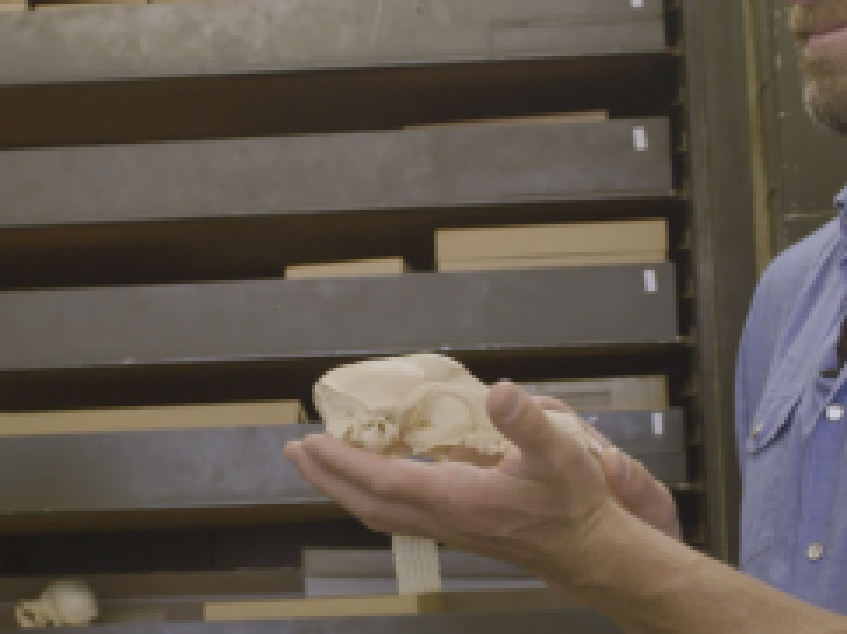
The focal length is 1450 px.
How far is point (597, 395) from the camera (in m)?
2.232
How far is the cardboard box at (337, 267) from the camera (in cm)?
223.6
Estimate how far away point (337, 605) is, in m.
2.197
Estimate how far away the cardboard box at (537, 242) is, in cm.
221.9
